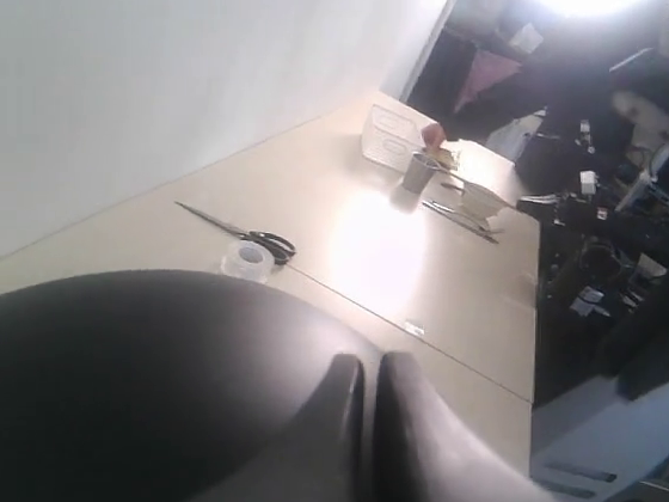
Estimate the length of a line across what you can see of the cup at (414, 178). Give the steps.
Real size ≈ 8.2 cm
Edge pixels: (407, 190), (429, 157)
Apparent size = √((429 − 407)² + (190 − 157)²) = 40 px
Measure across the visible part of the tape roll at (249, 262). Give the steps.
Real size ≈ 6.0 cm
Edge pixels: (225, 255), (272, 266)
Apparent size = √((272 − 225)² + (266 − 255)²) = 48 px
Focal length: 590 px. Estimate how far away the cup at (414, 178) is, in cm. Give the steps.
Distance from the camera = focal length × real size ÷ apparent size = 590 × 8.2 ÷ 40 = 121.0 cm
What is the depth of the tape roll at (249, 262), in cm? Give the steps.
Distance from the camera = focal length × real size ÷ apparent size = 590 × 6.0 ÷ 48 = 73.8 cm
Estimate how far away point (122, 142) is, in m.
0.685
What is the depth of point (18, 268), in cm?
61.1
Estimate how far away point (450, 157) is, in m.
1.522
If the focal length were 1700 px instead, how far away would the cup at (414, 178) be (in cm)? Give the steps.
Distance from the camera = focal length × real size ÷ apparent size = 1700 × 8.2 ÷ 40 = 348.5 cm
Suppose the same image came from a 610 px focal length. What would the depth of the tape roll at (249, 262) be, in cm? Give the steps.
Distance from the camera = focal length × real size ÷ apparent size = 610 × 6.0 ÷ 48 = 76.2 cm
